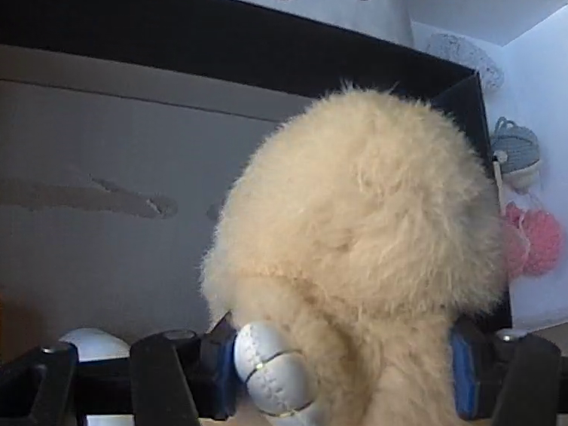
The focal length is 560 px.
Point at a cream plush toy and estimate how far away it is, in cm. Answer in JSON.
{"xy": [356, 230], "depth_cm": 11.7}
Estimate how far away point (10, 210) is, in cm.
16.0
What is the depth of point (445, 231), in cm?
11.9
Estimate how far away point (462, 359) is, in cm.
11.0
